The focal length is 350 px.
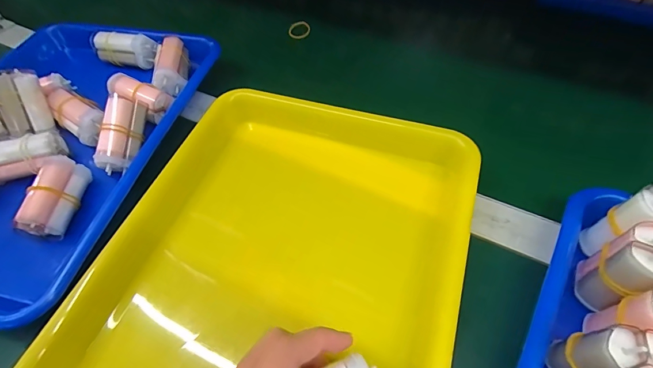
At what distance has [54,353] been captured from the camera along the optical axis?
0.746ft

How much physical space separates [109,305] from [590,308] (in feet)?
1.10

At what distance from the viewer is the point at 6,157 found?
320 millimetres

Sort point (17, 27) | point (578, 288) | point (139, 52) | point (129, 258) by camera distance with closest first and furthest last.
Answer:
point (578, 288), point (129, 258), point (139, 52), point (17, 27)

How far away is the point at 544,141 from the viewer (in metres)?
0.58

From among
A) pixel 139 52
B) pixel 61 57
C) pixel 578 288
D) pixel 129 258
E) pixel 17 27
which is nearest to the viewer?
pixel 578 288

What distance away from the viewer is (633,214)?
22.2 cm

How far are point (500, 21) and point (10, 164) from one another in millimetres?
659

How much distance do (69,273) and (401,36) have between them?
613 millimetres

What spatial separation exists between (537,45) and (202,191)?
1.762 feet

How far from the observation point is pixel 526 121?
0.58 meters

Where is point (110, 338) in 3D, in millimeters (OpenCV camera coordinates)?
(-156, 112, 256)

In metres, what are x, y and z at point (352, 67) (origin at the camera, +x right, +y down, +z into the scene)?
(0.053, -0.235, 0.717)

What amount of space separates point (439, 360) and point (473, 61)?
0.54 meters

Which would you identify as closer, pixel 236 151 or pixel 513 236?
pixel 513 236

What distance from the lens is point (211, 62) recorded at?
1.288ft

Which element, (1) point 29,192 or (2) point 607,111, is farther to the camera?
(2) point 607,111

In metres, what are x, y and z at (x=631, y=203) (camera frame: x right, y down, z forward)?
(0.193, 0.012, 0.224)

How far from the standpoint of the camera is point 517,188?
60.1 centimetres

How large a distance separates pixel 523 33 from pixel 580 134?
0.18 m

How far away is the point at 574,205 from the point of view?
262 mm

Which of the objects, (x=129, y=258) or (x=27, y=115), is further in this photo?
(x=27, y=115)

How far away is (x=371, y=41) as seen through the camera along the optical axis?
68.0cm
